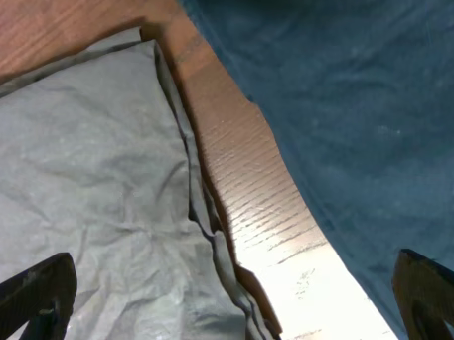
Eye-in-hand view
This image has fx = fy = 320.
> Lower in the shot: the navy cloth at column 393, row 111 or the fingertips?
The fingertips
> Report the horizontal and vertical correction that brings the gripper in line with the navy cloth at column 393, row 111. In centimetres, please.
11.3cm to the right, 0.8cm up
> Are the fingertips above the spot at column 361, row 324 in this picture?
Yes
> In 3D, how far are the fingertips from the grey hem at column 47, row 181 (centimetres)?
Roughly 23.4cm
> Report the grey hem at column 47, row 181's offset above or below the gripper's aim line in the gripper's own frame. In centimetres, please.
5.7cm down
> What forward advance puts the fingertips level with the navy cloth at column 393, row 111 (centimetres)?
Roughly 14.8cm
